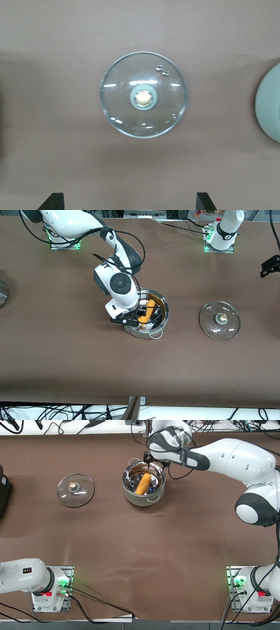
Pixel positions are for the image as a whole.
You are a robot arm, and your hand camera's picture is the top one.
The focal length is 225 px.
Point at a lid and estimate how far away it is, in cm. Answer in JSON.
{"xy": [125, 117], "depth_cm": 63.1}
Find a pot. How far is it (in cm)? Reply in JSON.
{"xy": [273, 105], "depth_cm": 52.9}
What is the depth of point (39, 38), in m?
0.586
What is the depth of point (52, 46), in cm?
59.0
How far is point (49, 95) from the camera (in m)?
0.616
